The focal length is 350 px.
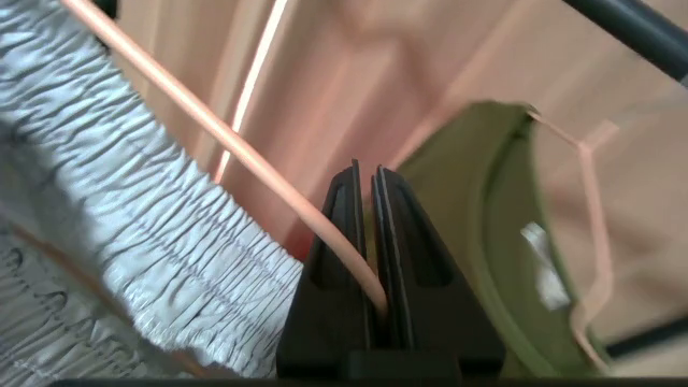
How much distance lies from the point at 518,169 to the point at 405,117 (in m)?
0.254

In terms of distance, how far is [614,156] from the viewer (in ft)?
1.303

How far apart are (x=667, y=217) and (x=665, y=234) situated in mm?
26

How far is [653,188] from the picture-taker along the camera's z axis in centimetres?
39.6

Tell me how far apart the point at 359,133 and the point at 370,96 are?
6.8cm

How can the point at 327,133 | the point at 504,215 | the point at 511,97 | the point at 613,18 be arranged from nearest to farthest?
the point at 613,18 → the point at 504,215 → the point at 511,97 → the point at 327,133

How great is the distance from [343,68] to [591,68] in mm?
310

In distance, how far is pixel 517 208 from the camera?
0.295 metres

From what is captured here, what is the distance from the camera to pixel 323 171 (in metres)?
0.656

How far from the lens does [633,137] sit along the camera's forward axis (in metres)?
0.378

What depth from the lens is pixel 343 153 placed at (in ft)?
2.021

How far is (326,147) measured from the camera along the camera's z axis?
62.3 cm

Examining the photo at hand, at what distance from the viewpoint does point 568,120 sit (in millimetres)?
404

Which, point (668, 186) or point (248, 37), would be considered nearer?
point (668, 186)

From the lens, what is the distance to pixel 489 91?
0.444m

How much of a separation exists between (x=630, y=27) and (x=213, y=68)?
561 millimetres

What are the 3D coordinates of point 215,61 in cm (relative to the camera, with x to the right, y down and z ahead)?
(-21.1, -22.0, 58.5)

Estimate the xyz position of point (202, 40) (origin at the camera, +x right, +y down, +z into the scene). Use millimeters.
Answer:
(-224, -247, 563)

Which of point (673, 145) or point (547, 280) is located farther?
point (673, 145)

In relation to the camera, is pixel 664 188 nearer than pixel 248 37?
Yes

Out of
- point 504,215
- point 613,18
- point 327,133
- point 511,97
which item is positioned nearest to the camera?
point 613,18

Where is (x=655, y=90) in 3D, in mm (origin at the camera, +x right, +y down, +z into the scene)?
(315, -103, 350)

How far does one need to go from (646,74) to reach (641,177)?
117mm
